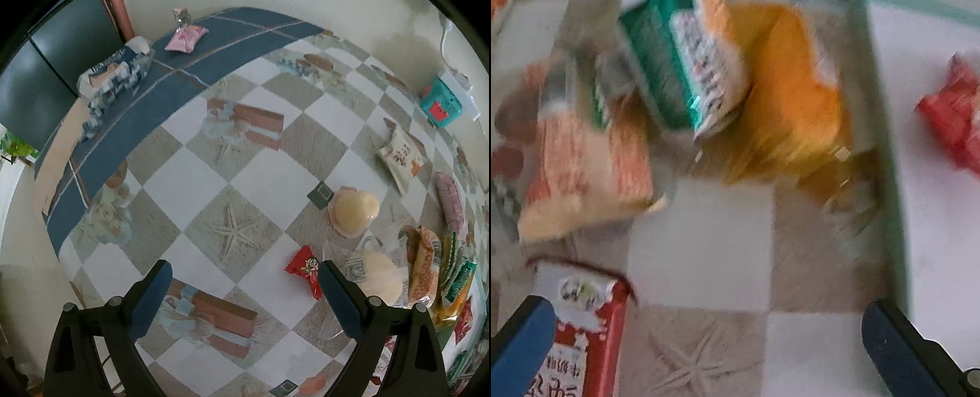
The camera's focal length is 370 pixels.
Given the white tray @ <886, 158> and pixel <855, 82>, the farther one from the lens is pixel <855, 82>.
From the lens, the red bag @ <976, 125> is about 16.0cm away.
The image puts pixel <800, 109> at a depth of 14.7cm.
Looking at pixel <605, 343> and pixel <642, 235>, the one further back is pixel <642, 235>.
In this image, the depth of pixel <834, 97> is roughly 15.1cm.
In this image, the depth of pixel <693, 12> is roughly 13.3cm.
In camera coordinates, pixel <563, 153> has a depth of 13.9cm.
